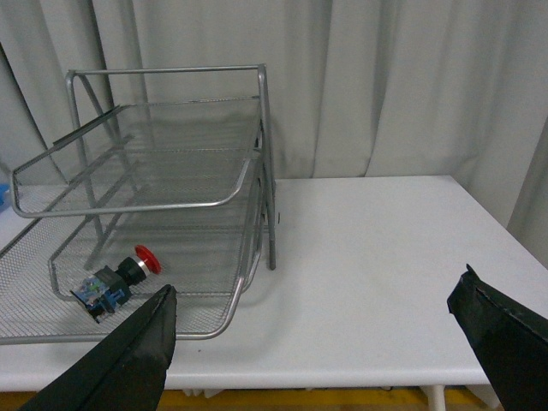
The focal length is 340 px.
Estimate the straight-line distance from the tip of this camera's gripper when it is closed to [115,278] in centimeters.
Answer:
28.4

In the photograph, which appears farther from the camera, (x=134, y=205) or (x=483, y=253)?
(x=483, y=253)

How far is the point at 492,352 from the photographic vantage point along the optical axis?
0.085m

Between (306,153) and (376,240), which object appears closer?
(376,240)

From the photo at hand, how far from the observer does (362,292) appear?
1.496 feet

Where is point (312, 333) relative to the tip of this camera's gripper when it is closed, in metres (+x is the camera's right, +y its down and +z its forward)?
(0.037, 0.124, 0.301)

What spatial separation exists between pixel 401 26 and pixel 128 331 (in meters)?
0.640

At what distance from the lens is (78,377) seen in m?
0.066

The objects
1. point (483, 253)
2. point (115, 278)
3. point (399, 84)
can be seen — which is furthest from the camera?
point (399, 84)

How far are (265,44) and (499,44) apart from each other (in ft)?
1.312

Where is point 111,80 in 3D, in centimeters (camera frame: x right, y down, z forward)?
(-29.6, -23.6, 61.6)

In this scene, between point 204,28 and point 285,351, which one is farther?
point 204,28

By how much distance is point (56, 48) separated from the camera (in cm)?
58.7

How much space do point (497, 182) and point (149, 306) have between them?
0.784 m

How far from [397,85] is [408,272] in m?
0.345

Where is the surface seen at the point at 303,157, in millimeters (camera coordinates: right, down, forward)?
(60, -107, 708)

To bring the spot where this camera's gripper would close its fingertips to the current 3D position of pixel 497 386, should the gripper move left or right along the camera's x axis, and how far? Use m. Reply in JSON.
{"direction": "right", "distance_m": 0.048}

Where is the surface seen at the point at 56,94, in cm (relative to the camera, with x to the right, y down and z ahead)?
(-41.5, -22.0, 64.5)

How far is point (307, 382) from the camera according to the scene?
0.356 m

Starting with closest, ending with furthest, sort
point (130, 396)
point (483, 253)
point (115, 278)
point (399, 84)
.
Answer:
point (130, 396), point (115, 278), point (483, 253), point (399, 84)

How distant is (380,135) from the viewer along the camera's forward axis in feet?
2.196

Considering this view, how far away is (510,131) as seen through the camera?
2.101ft

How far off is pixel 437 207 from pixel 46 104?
77.2 centimetres

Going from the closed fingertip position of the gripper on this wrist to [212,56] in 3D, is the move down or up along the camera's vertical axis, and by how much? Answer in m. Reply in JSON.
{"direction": "up", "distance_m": 0.288}

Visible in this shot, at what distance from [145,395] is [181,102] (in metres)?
0.619

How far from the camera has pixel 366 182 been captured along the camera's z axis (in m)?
0.718

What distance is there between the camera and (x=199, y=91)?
2.041 ft
